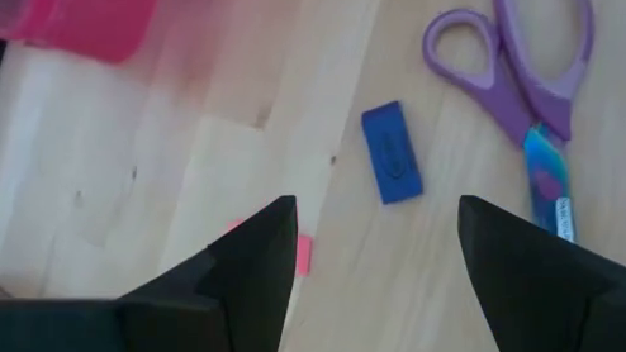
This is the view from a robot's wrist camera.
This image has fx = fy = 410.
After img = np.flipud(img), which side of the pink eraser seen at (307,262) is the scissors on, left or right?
right
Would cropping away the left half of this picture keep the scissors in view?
yes
